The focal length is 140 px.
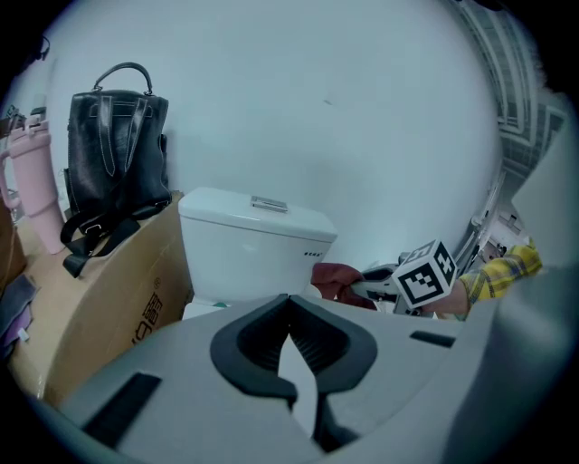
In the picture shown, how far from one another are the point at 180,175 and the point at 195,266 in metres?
0.304

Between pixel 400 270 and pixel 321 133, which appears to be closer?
pixel 400 270

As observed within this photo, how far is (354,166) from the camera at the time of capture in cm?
43.3

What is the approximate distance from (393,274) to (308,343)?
168 mm

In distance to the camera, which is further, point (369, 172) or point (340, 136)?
point (369, 172)

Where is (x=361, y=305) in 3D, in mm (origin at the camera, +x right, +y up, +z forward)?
(170, -175, 275)

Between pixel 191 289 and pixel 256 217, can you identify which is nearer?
pixel 256 217

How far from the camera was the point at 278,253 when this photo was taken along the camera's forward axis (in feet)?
1.004

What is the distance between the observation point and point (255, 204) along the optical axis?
28.6cm

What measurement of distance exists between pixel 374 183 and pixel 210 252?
59.9 centimetres

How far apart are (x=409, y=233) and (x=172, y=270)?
3.820 ft

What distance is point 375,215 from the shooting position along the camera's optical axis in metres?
0.556

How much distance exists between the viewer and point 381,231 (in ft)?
2.010

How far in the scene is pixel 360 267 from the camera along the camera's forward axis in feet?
2.401

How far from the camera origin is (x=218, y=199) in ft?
0.893

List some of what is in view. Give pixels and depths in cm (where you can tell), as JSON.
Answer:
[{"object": "black bag", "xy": [116, 146]}, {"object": "cardboard box", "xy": [100, 300]}, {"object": "toilet", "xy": [255, 246], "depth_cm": 28.7}]

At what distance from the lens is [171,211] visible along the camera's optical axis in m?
0.331

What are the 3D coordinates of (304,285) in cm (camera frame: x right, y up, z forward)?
(4.6, -16.0, 38.8)
